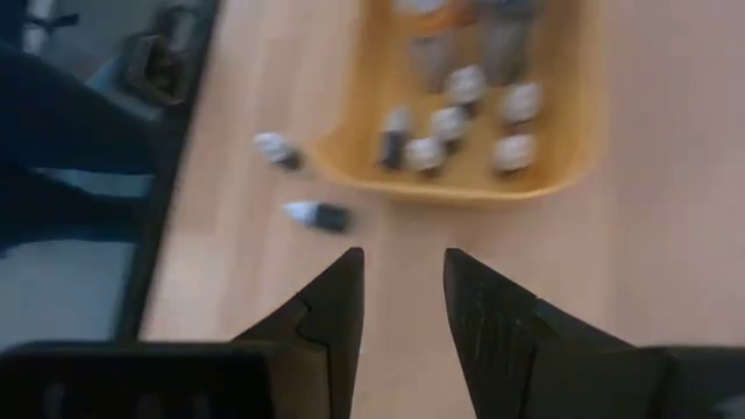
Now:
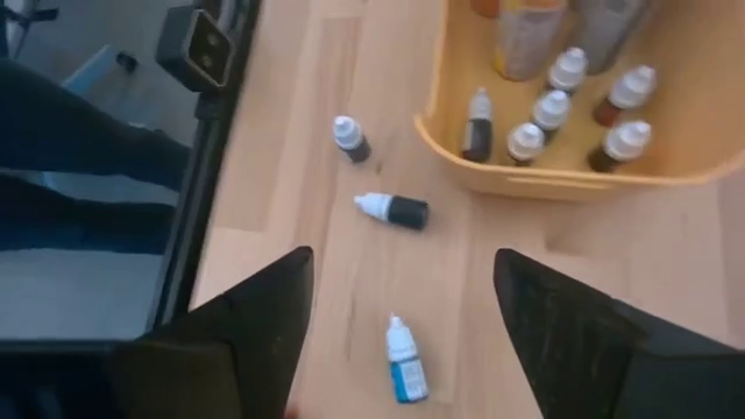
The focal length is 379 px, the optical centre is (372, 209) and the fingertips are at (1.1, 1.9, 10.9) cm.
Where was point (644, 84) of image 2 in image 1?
[529, 99]
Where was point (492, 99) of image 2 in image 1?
[410, 112]
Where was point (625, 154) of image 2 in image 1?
[510, 166]
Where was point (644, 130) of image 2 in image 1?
[525, 144]
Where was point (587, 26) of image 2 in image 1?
[481, 44]
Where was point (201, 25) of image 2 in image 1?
[156, 48]
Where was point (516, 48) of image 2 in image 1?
[412, 69]
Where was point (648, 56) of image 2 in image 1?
[546, 69]
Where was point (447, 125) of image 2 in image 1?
[366, 138]
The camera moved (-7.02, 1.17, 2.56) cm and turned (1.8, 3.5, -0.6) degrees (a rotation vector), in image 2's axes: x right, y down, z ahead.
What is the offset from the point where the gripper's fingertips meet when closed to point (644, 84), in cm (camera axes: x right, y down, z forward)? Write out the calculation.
Match in image 1: (529, 99)
Lens distortion: small
With the camera's turn undone = (529, 99) rotated by (-1.8, -3.5, 0.6) degrees = (502, 116)
Shift in x = 502 - 644 = -142 px
Pixels from centre = 502 - 372 = 130 px
Depth = (focal length * move right - pixels from centre * move ahead) / shift = (379 * (-7.02) - 130 * 2.56) / (-142) = (-2660.58 - 332.8) / (-142) = -2993.38 / (-142) = 21.1 cm
Right of the camera: about 15.3 cm
Down from the camera: about -7.0 cm
Offset = (right, down, depth) - fingertips = (15.3, -7.0, 21.1) - (1.1, 1.9, 10.9) = (14.2, -8.9, 10.2) cm
Between the fingers? no
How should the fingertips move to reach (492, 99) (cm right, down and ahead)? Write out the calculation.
Match in image 1: (410, 112)
Lens distortion: small
With the camera's turn undone = (410, 112) rotated by (-1.8, -3.5, 0.6) degrees = (387, 125)
Shift in x = 387 - 492 = -105 px
Pixels from centre = 387 - 372 = 15 px
Depth = (focal length * move right - pixels from centre * move ahead) / shift = (379 * (-7.02) - 15 * 2.56) / (-105) = (-2660.58 - 38.4) / (-105) = -2698.98 / (-105) = 25.7 cm
Right of the camera = (x - centre x) * depth / focal length = (492 - 372) * 25.7 / 379 = 8.1 cm
Down from the camera = (y - centre y) * depth / focal length = (99 - 209) * 25.7 / 379 = -7.5 cm
Offset = (right, down, depth) - fingertips = (8.1, -7.5, 25.7) - (1.1, 1.9, 10.9) = (7.0, -9.4, 14.8) cm
Between the fingers? no
